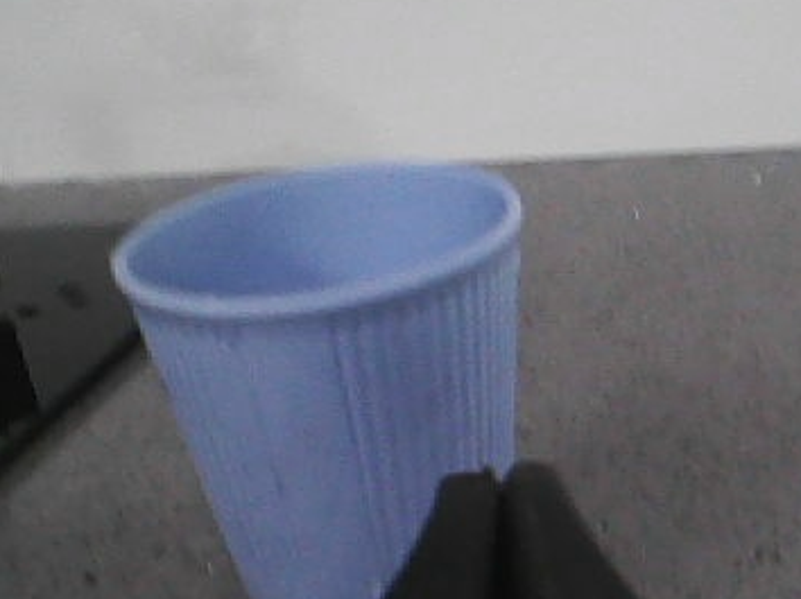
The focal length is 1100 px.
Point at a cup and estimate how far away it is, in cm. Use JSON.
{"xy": [329, 313], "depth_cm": 20.2}
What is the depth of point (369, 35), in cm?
59.2
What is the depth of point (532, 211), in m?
0.528
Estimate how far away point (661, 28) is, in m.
0.566
